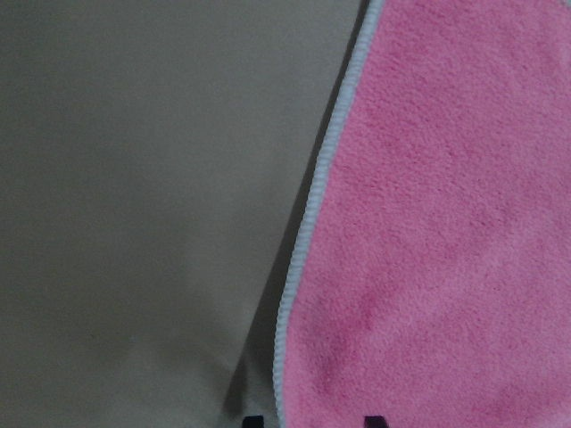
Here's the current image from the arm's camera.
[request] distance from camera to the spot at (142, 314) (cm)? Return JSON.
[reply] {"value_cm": 15.3}
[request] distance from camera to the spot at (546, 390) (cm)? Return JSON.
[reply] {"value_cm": 21.3}
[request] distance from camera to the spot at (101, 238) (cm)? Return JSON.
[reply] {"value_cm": 14.7}
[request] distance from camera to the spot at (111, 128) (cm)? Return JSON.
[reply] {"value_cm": 14.7}
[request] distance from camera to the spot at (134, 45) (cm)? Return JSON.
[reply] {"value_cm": 14.8}
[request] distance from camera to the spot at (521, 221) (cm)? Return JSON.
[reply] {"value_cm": 20.3}
